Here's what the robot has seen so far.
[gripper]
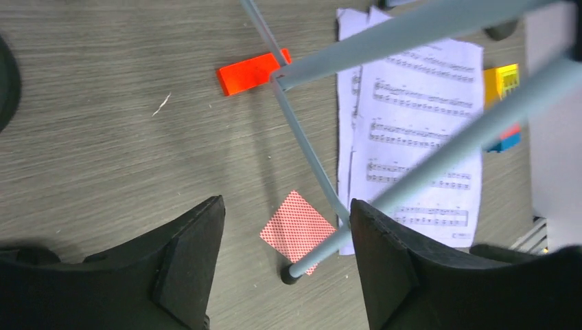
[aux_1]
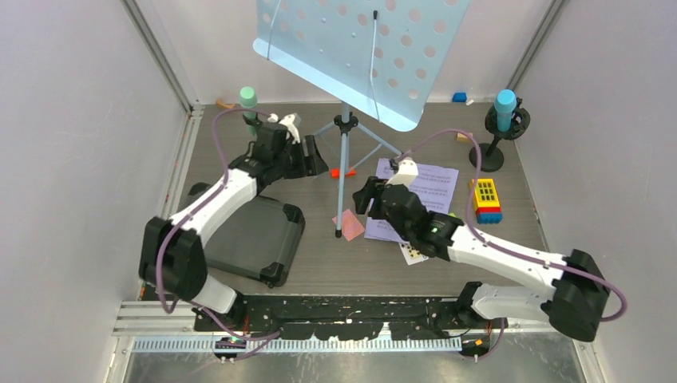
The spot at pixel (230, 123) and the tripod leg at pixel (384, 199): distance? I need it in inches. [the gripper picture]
approx. 6.8in
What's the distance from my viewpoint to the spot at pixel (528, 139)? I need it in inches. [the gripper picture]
approx. 23.6in
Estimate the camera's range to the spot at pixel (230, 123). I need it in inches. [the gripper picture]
approx. 11.4in
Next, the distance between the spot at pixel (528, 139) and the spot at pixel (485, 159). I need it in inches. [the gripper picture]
approx. 6.4in
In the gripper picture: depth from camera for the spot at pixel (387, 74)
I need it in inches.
approx. 15.1in
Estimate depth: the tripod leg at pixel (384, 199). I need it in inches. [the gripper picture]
approx. 6.9in
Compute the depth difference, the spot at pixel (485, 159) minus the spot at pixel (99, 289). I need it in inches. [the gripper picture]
approx. 18.6in
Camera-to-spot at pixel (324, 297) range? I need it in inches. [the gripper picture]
approx. 14.3in
